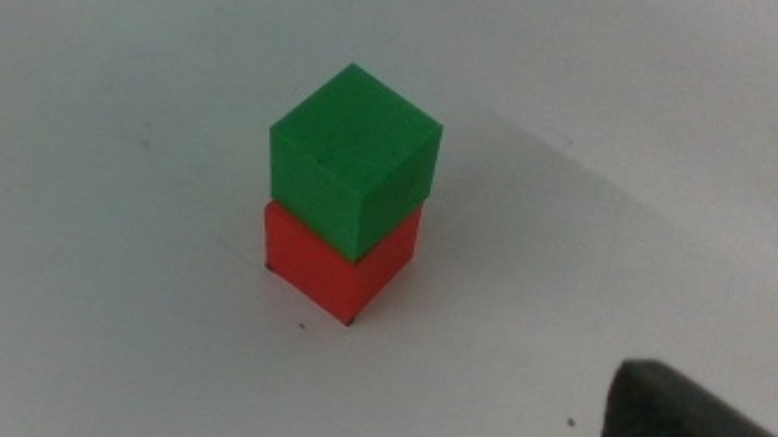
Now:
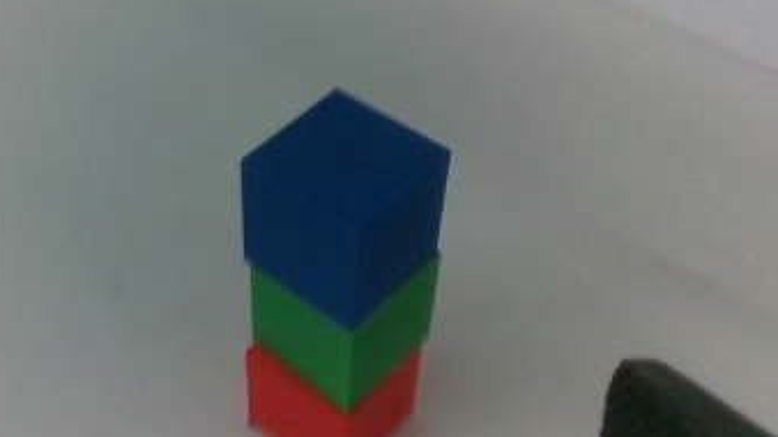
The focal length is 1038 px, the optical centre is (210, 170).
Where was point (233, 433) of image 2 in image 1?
[252, 272]
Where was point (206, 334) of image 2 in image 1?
[227, 188]
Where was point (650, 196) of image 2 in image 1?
[643, 63]
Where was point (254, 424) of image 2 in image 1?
[271, 267]
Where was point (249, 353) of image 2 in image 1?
[268, 208]
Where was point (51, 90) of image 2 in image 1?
out of view
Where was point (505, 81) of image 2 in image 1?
out of view
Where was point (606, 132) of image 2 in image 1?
out of view
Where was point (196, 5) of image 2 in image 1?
out of view
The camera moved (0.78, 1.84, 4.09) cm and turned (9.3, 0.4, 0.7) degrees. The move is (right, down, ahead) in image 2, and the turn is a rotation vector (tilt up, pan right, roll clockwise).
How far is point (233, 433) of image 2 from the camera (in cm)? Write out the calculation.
Same point in image 1: (252, 272)
Lens distortion: small
With the camera's turn undone = (252, 272) rotated by (-9.3, -0.4, -0.7) degrees = (248, 446)
Disparity in x = 248 - 233 = 15 px
Pixels from centre = 248 - 210 = 38 px
Depth = (focal length * move right - pixels from centre * move ahead) / disparity = (1038 * 0.78 - 38 * 4.09) / 15 = (809.64 - 155.42) / 15 = 654.22 / 15 = 43.6 cm
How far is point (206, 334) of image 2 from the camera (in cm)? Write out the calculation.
Same point in image 1: (227, 188)
Lens distortion: small
With the camera's turn undone = (227, 188) rotated by (-9.3, -0.4, -0.7) degrees = (221, 358)
Disparity in y = 358 - 334 = 24 px
Pixels from centre = 358 - 170 = 188 px
Depth = (focal length * move down - pixels from centre * move ahead) / disparity = (1038 * 1.84 - 188 * 4.09) / 24 = (1909.92 - 768.92) / 24 = 1141 / 24 = 47.5 cm
